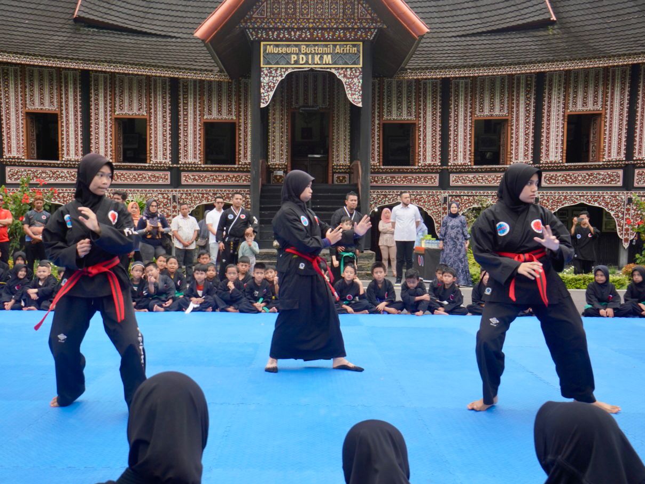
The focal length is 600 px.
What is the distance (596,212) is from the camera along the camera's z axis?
17310 millimetres

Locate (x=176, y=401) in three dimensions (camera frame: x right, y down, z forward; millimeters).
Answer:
(-493, 540, 2001)

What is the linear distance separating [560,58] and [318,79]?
619 cm

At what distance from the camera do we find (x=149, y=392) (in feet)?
6.70

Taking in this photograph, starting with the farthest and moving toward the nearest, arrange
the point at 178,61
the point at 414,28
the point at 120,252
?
the point at 178,61
the point at 414,28
the point at 120,252

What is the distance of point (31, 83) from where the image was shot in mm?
15407

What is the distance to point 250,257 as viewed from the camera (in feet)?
37.2

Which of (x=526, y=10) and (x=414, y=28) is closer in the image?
(x=414, y=28)

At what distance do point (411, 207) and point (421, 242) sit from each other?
898 millimetres

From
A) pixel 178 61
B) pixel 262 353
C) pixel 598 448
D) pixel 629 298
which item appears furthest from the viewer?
pixel 178 61

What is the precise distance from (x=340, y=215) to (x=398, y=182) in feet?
19.2

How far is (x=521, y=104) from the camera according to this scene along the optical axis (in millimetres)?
16131

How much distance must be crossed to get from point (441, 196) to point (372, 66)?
3.82m

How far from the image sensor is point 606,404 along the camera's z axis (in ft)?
16.2

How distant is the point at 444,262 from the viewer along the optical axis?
12.0m

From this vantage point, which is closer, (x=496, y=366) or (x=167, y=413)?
(x=167, y=413)

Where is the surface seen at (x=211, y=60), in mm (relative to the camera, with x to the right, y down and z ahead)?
(-2913, -4782, 15629)

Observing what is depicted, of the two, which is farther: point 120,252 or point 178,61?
point 178,61

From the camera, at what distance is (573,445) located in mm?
1923

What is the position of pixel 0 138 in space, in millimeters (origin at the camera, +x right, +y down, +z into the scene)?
(-8294, -2673, 15144)

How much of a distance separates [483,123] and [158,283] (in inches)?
441

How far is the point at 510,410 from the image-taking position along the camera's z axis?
4873mm

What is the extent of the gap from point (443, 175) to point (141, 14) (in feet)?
32.1
